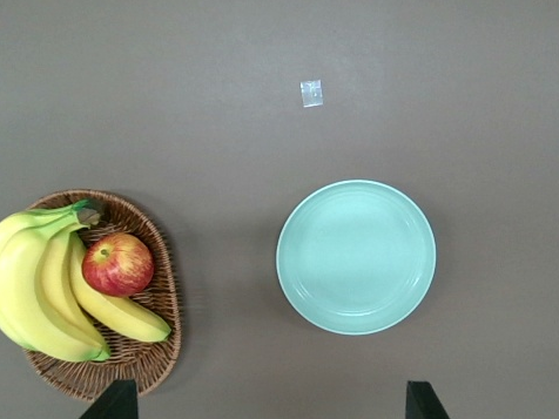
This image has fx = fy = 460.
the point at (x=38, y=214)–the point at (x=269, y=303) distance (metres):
0.291
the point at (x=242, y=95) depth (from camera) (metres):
0.556
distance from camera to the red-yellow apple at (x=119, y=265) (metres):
0.523
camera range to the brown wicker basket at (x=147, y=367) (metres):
0.598
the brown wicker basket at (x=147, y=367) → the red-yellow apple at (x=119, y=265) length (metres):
0.162
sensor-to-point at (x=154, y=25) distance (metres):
0.547
